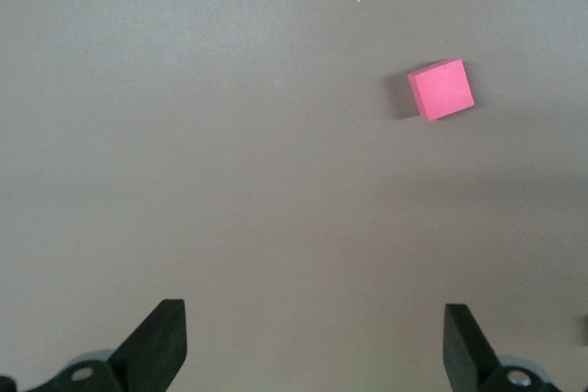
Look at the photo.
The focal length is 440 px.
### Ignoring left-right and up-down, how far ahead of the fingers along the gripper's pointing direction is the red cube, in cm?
38.6

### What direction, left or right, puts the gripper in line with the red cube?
right

